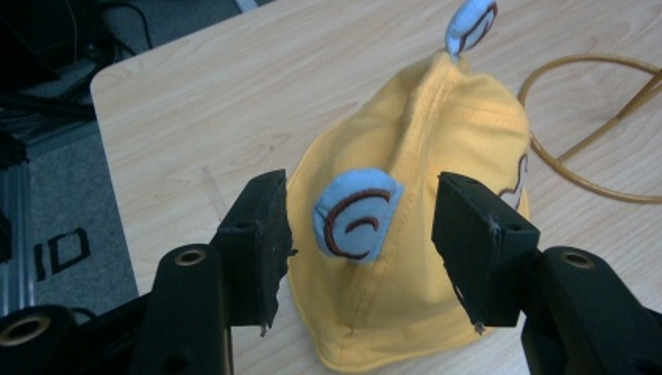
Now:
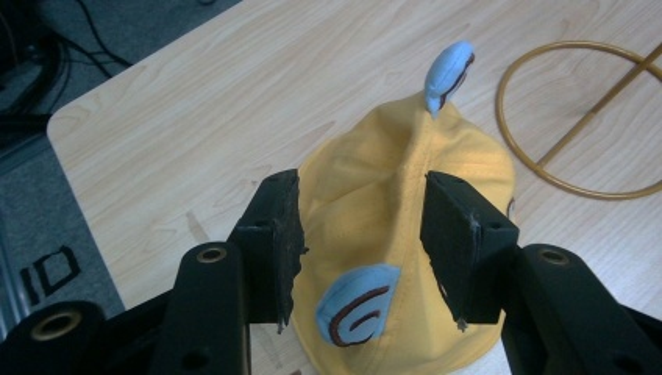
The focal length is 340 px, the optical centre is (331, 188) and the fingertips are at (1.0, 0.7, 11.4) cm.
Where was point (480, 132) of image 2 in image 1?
[498, 82]
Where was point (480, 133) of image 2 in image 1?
[498, 83]
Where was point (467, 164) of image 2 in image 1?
[482, 112]
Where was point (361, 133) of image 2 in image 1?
[381, 97]
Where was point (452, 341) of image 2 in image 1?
[449, 294]
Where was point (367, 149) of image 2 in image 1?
[385, 106]
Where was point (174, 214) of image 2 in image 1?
[190, 167]
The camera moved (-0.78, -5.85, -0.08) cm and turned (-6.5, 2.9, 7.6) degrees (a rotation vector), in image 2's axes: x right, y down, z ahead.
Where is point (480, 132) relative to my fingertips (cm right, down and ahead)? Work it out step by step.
Same point in image 1: (498, 82)
Lens distortion: small
Without the rotation = (498, 82) rotated by (6.5, -2.9, -7.6) degrees = (466, 20)
Shift in y = 20 - 132 = -112 px
Pixels from centre = 20 - 188 = -168 px
Depth = (focal length * move down - pixels from centre * move ahead) / shift = (340 * (-5.85) - (-168) * (-0.08)) / (-112) = (-1989 - 13.44) / (-112) = -2002.44 / (-112) = 17.9 cm
Right of the camera = (x - centre x) * depth / focal length = (480 - 331) * 17.9 / 340 = 7.8 cm
Down from the camera = (y - centre y) * depth / focal length = (132 - 188) * 17.9 / 340 = -2.9 cm
Offset = (right, down, depth) - fingertips = (7.8, -2.9, 17.9) - (1.0, 0.7, 11.4) = (6.8, -3.6, 6.5) cm
If I closed now, would that point be between the fingertips? no
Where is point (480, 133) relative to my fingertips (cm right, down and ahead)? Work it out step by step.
Same point in image 1: (498, 83)
Lens distortion: small
Without the rotation = (498, 83) rotated by (6.5, -2.9, -7.6) degrees = (466, 21)
Shift in y = 21 - 133 = -112 px
Pixels from centre = 21 - 188 = -167 px
Depth = (focal length * move down - pixels from centre * move ahead) / shift = (340 * (-5.85) - (-167) * (-0.08)) / (-112) = (-1989 - 13.36) / (-112) = -2002.36 / (-112) = 17.9 cm
Right of the camera = (x - centre x) * depth / focal length = (480 - 331) * 17.9 / 340 = 7.8 cm
Down from the camera = (y - centre y) * depth / focal length = (133 - 188) * 17.9 / 340 = -2.9 cm
Offset = (right, down, depth) - fingertips = (7.8, -2.9, 17.9) - (1.0, 0.7, 11.4) = (6.8, -3.6, 6.5) cm
If I closed now, would that point be between the fingertips? no
